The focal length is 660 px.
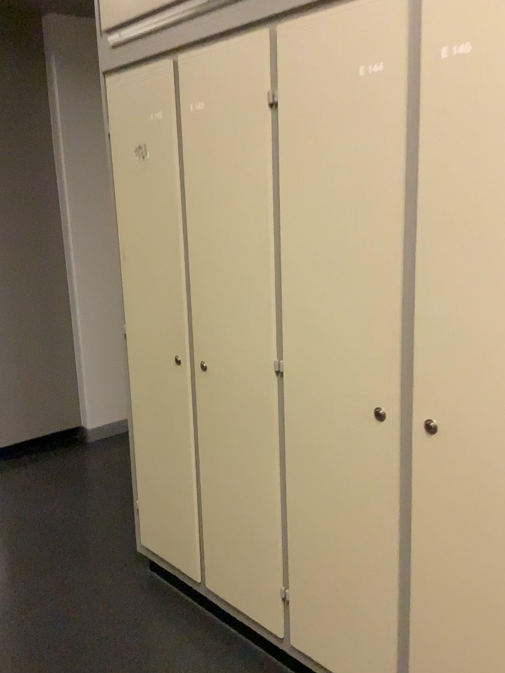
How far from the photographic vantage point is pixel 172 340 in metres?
2.18

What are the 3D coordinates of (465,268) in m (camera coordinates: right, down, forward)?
(0.42, -0.13, 1.33)

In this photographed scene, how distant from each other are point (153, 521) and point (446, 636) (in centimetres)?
123

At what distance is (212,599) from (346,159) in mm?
1536

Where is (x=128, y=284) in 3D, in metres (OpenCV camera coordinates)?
(-0.41, -0.17, 2.19)

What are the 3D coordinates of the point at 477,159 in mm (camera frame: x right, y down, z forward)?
(426, -334, 1265)

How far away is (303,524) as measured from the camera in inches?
71.7

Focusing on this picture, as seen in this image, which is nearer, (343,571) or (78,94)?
(343,571)

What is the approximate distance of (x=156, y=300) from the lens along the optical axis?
85.1 inches

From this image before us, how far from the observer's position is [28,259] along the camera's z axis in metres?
3.75

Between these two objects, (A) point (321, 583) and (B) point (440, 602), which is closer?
(B) point (440, 602)

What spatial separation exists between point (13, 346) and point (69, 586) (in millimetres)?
1678

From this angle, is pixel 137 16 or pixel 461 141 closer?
pixel 461 141

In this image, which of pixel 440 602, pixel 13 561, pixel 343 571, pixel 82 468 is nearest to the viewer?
pixel 440 602

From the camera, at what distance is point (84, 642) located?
2.16m

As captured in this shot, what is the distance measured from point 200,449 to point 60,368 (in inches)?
82.5

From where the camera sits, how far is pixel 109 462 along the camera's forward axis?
12.0ft

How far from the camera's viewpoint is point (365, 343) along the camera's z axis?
61.4 inches

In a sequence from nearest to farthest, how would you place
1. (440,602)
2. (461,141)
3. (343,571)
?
(461,141), (440,602), (343,571)

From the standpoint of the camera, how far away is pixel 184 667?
2.03 m

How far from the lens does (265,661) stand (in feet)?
6.72

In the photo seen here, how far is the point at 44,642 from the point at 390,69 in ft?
6.55

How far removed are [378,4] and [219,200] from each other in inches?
26.4
